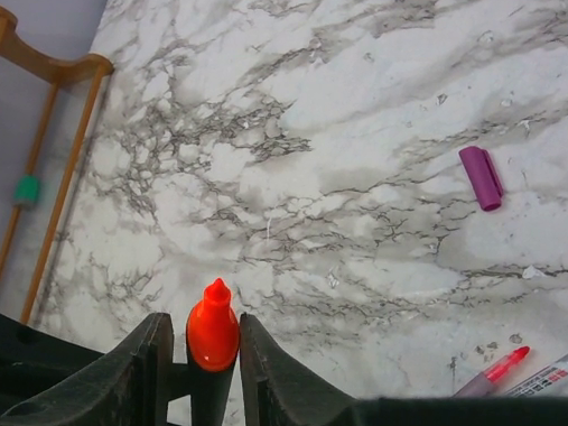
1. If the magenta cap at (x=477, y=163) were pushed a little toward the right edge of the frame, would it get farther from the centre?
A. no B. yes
B
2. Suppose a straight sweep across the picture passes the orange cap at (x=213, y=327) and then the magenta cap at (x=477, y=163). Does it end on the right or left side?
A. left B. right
B
